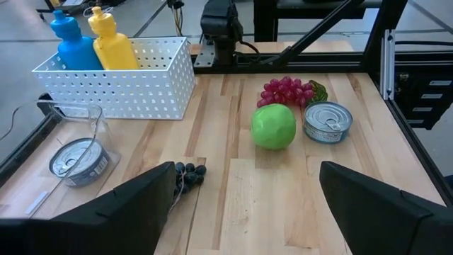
Prompt: How far off are the gripper fingertips from the green apple at pixel x=273, y=127?
1: 27.2 centimeters
2: 7.3 centimeters
3: 14.1 centimeters
Response: 1

